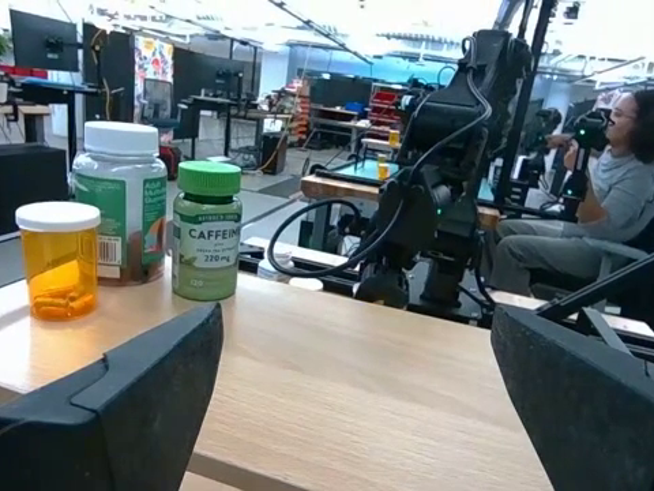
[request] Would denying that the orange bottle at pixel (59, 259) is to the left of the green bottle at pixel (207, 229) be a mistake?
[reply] yes
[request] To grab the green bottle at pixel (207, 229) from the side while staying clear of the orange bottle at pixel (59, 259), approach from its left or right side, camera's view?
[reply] right
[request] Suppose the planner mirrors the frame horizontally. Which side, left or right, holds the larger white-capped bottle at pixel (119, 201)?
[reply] right
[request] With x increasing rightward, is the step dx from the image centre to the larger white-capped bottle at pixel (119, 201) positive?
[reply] no
